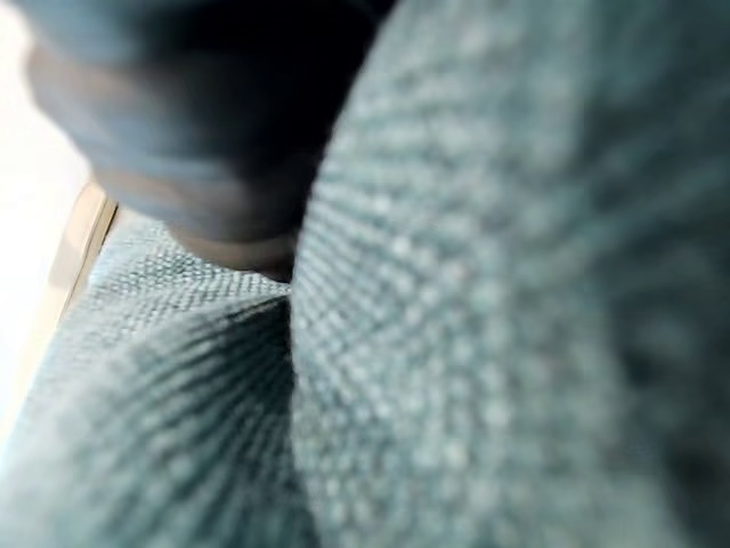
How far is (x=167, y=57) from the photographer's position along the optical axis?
0.126 feet

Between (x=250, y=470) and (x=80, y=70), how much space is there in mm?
58

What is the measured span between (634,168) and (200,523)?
2.34 inches

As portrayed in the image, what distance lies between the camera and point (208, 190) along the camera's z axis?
6.3cm

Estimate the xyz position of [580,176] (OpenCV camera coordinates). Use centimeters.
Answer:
(1.9, -0.9, 3.0)

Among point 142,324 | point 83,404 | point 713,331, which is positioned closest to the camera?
point 713,331

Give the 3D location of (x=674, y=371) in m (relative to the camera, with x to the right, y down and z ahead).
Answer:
(0.024, 0.006, 0.027)

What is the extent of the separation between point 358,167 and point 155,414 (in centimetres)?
4.7

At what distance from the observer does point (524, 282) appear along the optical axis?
0.03m

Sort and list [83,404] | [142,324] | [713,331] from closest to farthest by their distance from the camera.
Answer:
[713,331] → [83,404] → [142,324]

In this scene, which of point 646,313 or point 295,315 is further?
point 295,315

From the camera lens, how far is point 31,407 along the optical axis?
0.201ft

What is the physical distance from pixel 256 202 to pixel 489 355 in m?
0.05

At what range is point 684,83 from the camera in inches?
1.07

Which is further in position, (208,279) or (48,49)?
(208,279)

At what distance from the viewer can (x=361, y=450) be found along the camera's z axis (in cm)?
4.8

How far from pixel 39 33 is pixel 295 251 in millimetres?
47

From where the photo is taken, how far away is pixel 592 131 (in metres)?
0.03

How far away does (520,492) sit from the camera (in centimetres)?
4.0

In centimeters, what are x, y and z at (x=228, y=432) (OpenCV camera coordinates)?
(-1.8, 2.1, 5.4)

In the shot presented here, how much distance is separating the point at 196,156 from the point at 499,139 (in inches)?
1.71

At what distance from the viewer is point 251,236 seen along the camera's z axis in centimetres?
7.4

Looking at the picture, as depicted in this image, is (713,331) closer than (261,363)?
Yes
